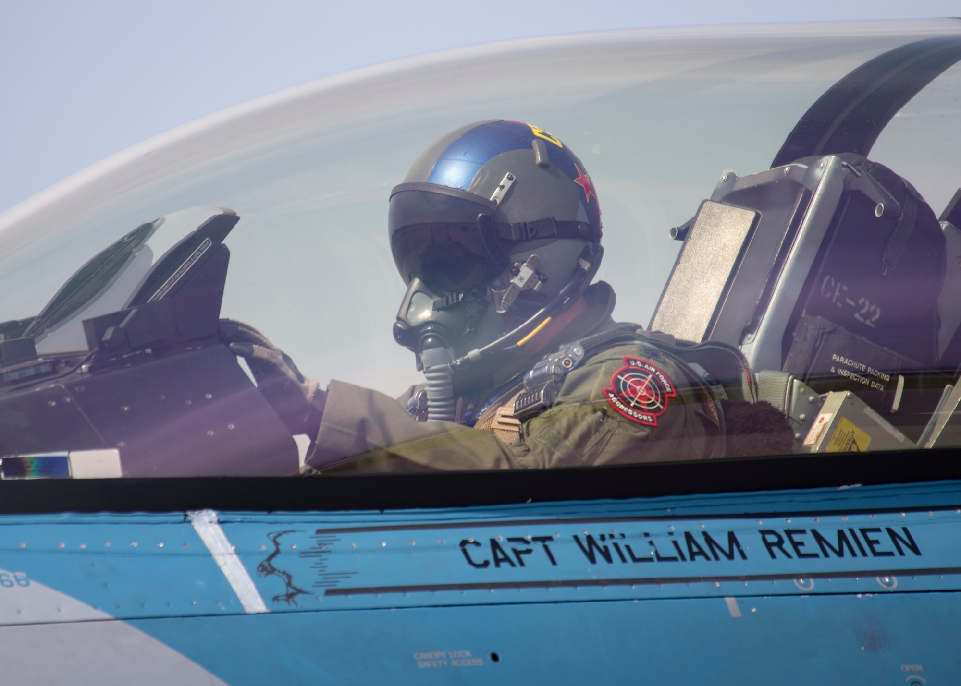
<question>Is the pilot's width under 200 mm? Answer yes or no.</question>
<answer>No.</answer>
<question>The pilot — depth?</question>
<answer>Roughly 1057 mm.</answer>
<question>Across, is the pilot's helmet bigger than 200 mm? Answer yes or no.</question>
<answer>Yes.</answer>
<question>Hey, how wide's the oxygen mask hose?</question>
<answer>Roughly 36 mm.</answer>
